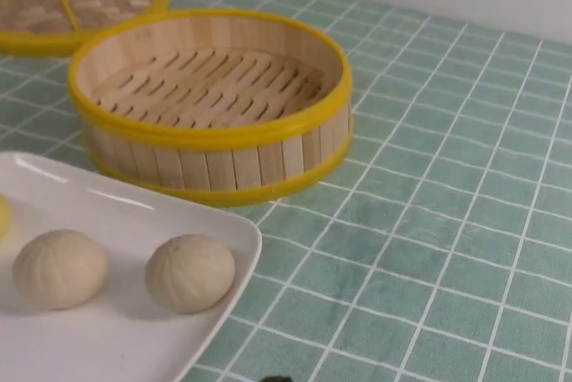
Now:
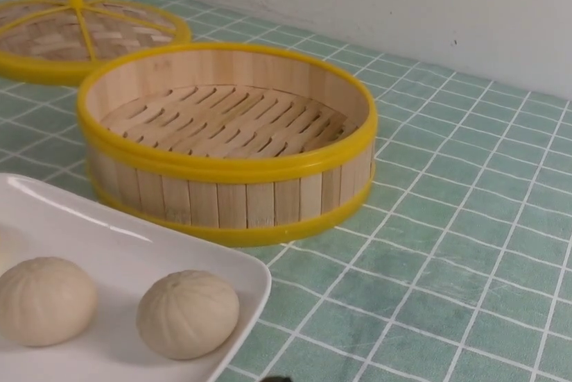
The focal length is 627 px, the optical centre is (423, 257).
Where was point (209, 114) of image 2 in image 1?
[193, 80]
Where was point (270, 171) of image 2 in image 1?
[252, 137]
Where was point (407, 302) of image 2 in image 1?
[387, 249]
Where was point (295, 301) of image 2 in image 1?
[285, 255]
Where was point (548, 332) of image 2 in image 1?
[515, 269]
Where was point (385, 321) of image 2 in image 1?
[367, 268]
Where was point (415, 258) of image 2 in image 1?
[394, 208]
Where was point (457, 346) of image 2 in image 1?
[432, 287]
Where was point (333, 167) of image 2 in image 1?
[312, 128]
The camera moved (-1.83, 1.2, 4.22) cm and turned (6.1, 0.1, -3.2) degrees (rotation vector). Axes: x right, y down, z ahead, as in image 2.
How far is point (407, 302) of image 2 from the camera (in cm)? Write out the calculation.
Match in image 1: (387, 249)
Lens distortion: small
With the camera's turn undone = (387, 249) rotated by (-6.1, -0.1, 3.2) degrees = (384, 314)
Disparity in x = 384 - 407 = -23 px
Pixels from centre = 384 - 423 = -39 px
Depth = (focal length * move right - pixels from centre * move ahead) / disparity = (627 * (-1.83) - (-39) * 4.22) / (-23) = (-1147.41 - (-164.58)) / (-23) = -982.83 / (-23) = 42.7 cm
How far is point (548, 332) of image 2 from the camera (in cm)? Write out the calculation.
Match in image 1: (515, 269)
Lens distortion: small
With the camera's turn undone = (515, 269) rotated by (-6.1, -0.1, 3.2) degrees = (512, 341)
Disparity in x = 512 - 548 = -36 px
Pixels from centre = 512 - 423 = 89 px
Depth = (focal length * move right - pixels from centre * move ahead) / disparity = (627 * (-1.83) - 89 * 4.22) / (-36) = (-1147.41 - 375.58) / (-36) = -1522.99 / (-36) = 42.3 cm
